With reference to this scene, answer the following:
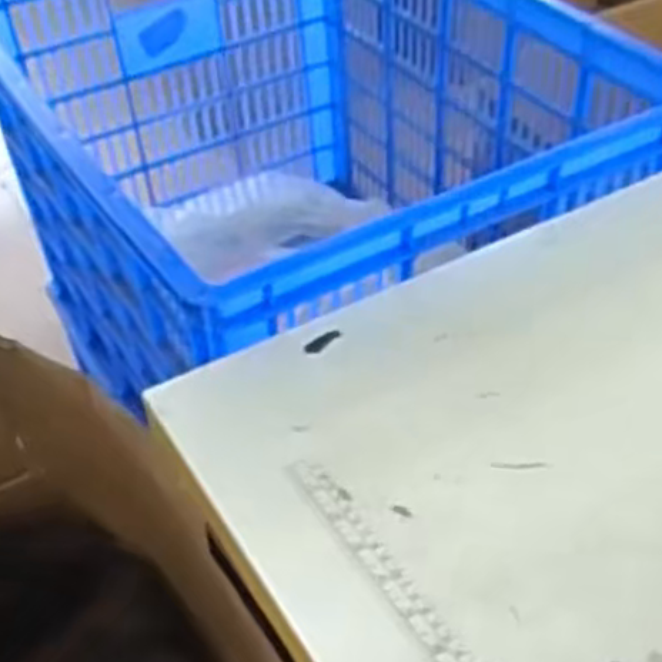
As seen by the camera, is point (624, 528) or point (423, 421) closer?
point (624, 528)

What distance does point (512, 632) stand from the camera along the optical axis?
0.508 m

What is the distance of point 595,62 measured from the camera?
3.058 feet

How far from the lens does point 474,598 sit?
0.527 metres

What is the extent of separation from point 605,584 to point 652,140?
1.388ft

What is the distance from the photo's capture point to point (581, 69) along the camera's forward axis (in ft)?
3.104

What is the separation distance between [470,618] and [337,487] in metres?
0.118

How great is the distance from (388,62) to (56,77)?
0.408 metres

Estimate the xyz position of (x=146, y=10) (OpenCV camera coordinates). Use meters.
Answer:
(-0.224, -0.387, 1.247)

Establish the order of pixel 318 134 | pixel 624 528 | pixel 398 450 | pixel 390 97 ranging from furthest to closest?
pixel 318 134 → pixel 390 97 → pixel 398 450 → pixel 624 528

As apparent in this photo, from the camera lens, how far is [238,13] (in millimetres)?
1314

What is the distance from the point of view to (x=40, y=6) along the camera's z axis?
1174 mm

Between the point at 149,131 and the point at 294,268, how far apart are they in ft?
2.282

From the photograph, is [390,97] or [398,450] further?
[390,97]

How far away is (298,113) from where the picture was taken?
1438 millimetres

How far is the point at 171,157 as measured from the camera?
1367 millimetres

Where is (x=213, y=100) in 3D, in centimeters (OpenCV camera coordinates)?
(-15.8, -30.7, 136.6)

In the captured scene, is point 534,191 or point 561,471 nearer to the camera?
point 561,471

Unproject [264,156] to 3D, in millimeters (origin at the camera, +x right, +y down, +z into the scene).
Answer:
(-94, -247, 1447)

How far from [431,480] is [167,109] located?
872mm

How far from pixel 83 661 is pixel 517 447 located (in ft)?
2.072

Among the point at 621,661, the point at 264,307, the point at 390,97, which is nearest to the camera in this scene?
the point at 621,661

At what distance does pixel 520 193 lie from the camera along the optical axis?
2.533 ft
